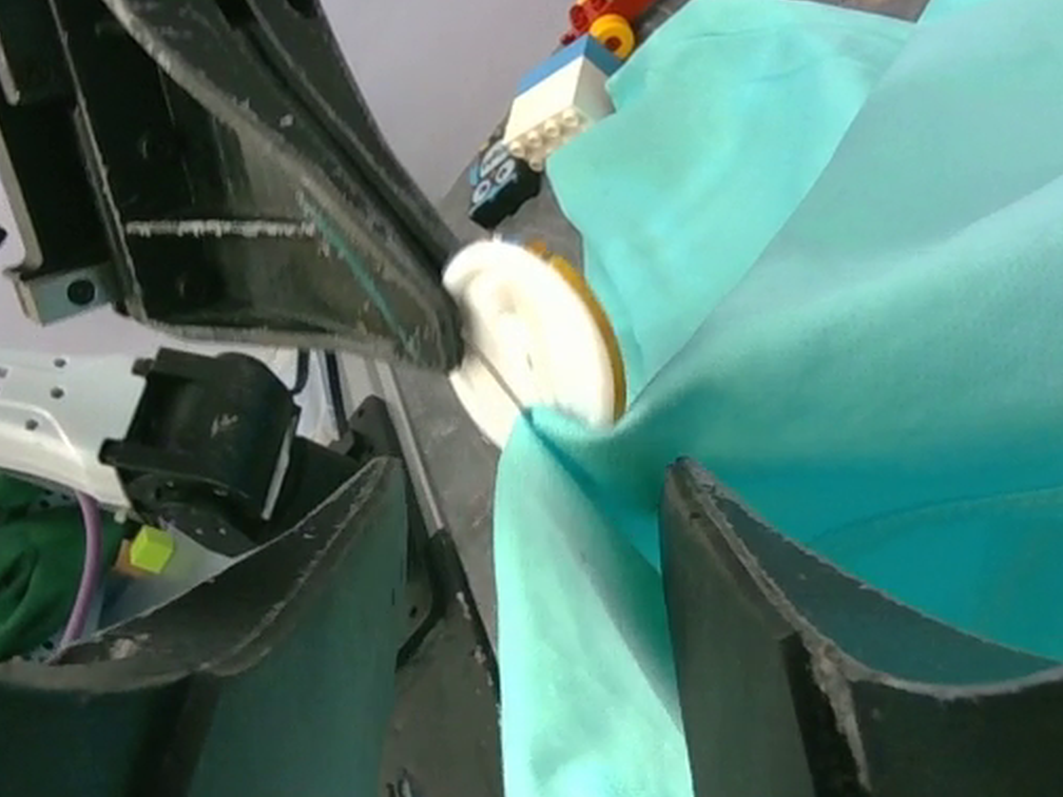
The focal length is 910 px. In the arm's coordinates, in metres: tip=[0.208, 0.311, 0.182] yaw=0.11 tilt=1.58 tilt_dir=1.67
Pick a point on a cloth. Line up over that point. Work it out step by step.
Cloth: pixel (1015, 243)
Going straight down, the gripper lands at: (532, 474)
Offset right in the picture ≈ 0.074 m
Offset up in the picture ≈ 0.031 m
Picture right, in the arm's axes = (cos(yaw), sin(yaw)) = (cos(0.11), sin(0.11)) = (0.994, 0.110)
Picture up, in the arm's axes = (-sin(yaw), cos(yaw)) = (-0.110, 0.994)
Move = offset right * picture right + offset up * picture up = 0.074 * (0.994, 0.110) + 0.031 * (-0.110, 0.994) = (0.070, 0.039) m
Goal = tip + move = (0.208, 0.311) + (0.070, 0.039) = (0.278, 0.350) m
Length of the move = sqrt(0.070^2 + 0.039^2) = 0.080 m
Already lined up (within 0.02 m)? 0.080 >= 0.02, so no
